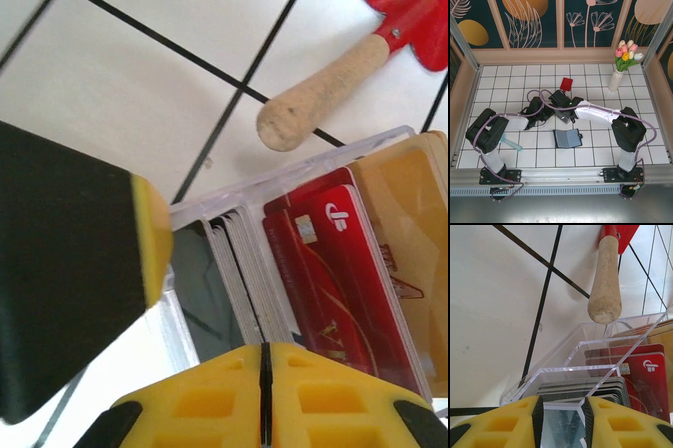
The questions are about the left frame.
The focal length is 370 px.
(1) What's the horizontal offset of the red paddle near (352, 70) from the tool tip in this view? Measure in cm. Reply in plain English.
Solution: My estimate is 4.1cm to the right.
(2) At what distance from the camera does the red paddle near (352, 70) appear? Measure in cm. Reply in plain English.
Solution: The red paddle near (352, 70) sits about 16.9cm away.
